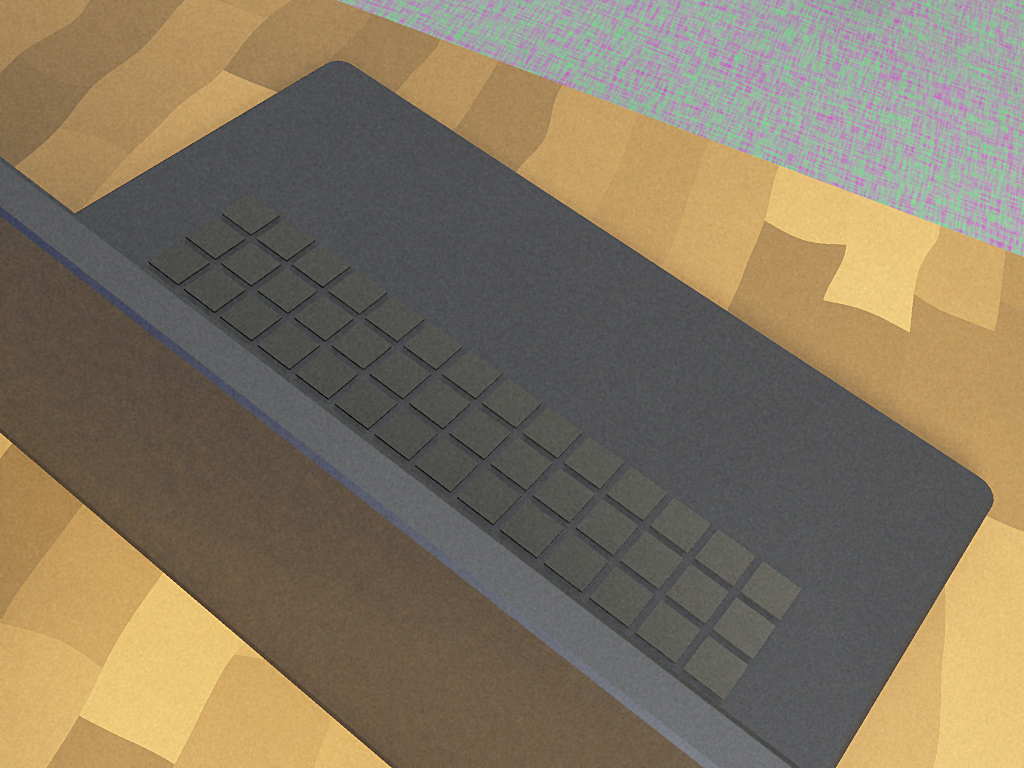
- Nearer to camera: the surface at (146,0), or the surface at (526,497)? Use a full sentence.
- Looking at the surface at (146,0) and the surface at (526,497), the camera sits closer to the surface at (526,497).
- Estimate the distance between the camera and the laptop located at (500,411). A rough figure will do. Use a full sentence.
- In camera coordinates, the laptop located at (500,411) has a depth of 44 centimeters.
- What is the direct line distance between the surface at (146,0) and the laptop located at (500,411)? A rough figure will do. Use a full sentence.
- The straight-line distance between the surface at (146,0) and the laptop located at (500,411) is 29 centimeters.
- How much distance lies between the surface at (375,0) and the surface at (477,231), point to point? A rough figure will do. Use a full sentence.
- The Euclidean distance from the surface at (375,0) to the surface at (477,231) measures 132 centimeters.
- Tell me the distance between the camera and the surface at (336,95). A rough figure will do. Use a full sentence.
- In camera coordinates, the surface at (336,95) has a depth of 53 centimeters.
